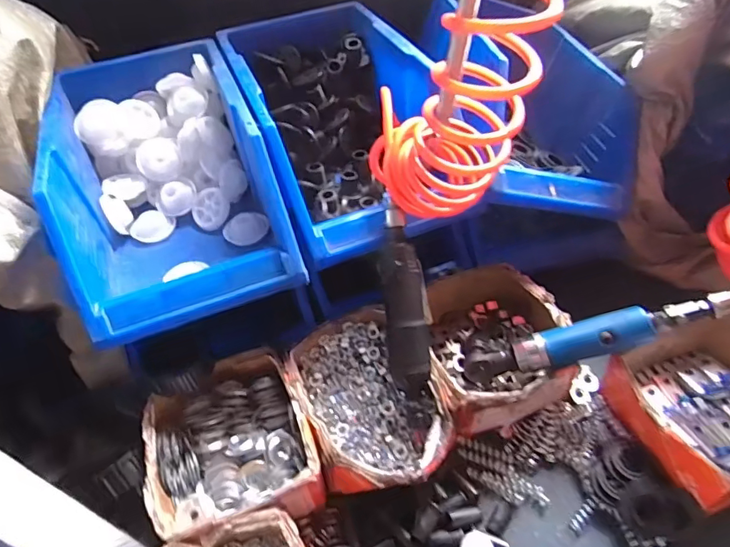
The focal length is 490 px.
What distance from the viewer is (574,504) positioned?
455 millimetres

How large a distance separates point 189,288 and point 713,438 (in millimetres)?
495

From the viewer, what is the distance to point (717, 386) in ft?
1.597

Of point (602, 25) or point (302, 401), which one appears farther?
point (602, 25)

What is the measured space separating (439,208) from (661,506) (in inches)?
12.72

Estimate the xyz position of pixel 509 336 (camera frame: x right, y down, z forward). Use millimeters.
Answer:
(165, 73, 563)

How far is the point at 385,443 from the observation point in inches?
18.91

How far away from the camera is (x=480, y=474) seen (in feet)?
1.546

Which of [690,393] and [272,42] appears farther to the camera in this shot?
[272,42]

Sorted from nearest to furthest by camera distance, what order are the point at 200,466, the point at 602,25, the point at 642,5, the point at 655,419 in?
the point at 655,419, the point at 200,466, the point at 642,5, the point at 602,25

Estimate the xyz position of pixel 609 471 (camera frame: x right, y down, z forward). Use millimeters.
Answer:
(221, 180, 445)

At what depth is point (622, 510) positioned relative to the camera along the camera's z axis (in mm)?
432

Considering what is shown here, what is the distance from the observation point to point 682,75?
1.689 ft

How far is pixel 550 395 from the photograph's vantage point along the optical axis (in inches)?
19.34

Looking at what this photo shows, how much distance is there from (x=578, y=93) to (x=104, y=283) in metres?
0.591

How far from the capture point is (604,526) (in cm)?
43.9

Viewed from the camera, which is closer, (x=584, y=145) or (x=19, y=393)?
(x=19, y=393)

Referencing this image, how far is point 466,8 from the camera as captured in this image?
0.352m

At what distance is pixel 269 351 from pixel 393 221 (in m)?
0.188

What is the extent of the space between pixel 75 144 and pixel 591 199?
561 millimetres

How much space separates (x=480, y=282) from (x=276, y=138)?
0.938 feet

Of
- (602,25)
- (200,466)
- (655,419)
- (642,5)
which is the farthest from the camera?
(602,25)

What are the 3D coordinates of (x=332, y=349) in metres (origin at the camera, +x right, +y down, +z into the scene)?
(-0.037, 0.085, 0.543)
